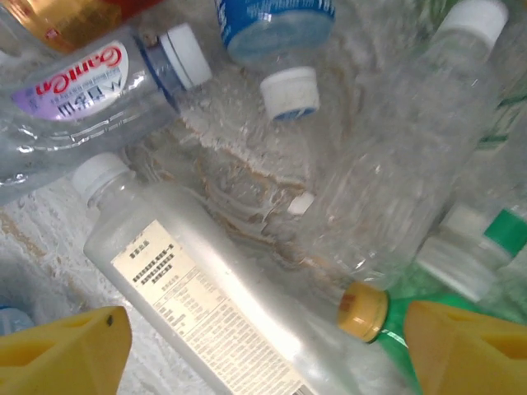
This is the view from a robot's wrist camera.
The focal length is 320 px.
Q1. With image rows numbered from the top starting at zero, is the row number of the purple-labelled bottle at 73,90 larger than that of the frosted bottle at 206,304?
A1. no

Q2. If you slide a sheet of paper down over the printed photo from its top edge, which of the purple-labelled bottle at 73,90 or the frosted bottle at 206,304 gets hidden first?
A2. the purple-labelled bottle

